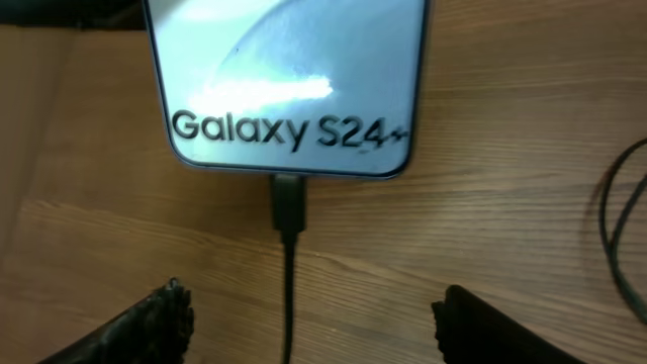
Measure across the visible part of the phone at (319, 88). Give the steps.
Actual span ≈ 7.2 cm
Edge pixels: (159, 88), (417, 88)
Apparent span = 417 − 159 = 258 px
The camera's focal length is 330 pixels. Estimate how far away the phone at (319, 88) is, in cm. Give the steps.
Depth = focal length × actual span ÷ apparent span = 330 × 7.2 ÷ 258 = 9.2 cm
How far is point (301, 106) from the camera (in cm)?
9.1
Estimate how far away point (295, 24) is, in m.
0.083
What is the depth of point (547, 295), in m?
0.309
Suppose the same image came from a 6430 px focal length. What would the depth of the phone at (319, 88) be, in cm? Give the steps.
Depth = focal length × actual span ÷ apparent span = 6430 × 7.2 ÷ 258 = 179.4 cm
